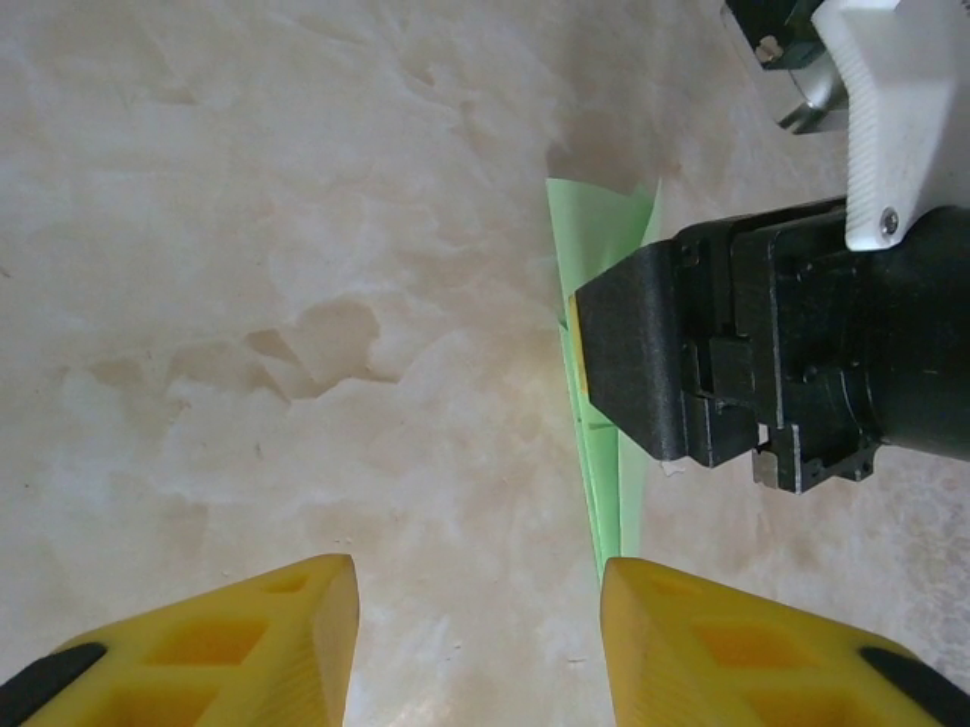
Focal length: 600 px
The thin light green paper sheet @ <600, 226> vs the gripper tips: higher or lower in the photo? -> In the photo, the thin light green paper sheet @ <600, 226> appears higher than the gripper tips.
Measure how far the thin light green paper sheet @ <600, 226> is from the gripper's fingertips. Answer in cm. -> The thin light green paper sheet @ <600, 226> is 19.7 cm away.
